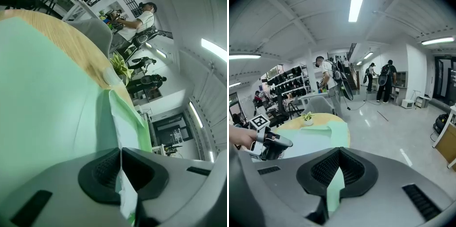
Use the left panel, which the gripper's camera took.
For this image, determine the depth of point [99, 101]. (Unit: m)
Approximately 0.15 meters.
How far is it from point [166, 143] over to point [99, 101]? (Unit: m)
My estimate is 5.25 meters.
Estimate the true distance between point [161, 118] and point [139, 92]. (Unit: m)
They're about 2.66 meters apart.
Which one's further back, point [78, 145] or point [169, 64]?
Point [169, 64] is further.
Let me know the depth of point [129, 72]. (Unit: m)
It's about 0.18 meters away.
